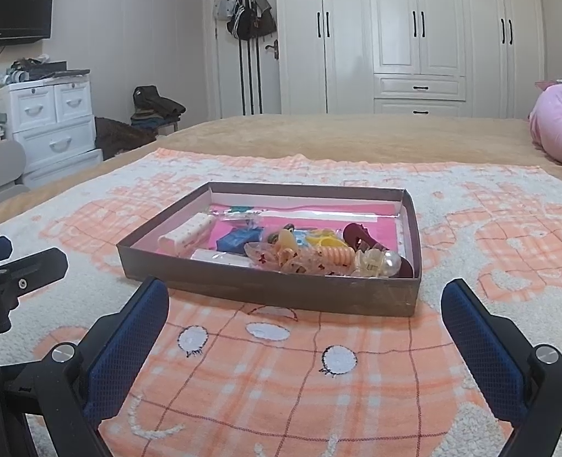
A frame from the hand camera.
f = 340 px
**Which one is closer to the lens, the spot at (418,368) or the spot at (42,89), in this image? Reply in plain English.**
That's the spot at (418,368).

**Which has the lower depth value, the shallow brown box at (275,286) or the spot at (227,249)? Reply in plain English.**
That's the shallow brown box at (275,286).

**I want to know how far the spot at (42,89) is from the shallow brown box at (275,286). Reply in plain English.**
That's roughly 162.6 cm.

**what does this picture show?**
a shallow brown box of small colorful items sits on an orange and white blanket on a bed, with gripper fingers on either side.

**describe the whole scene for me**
it's a bedroom seen from a gripper, with its dark fingers with blue pads at the left and right edges. in the middle, an open brown box holding a jumble of small colorful things, some like hair accessories, rests on an orange and white patterned blanket. behind the bed there are white cabinets, a white set of drawers on the left and some bags hanging up.

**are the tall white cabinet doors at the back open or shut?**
they're shut.

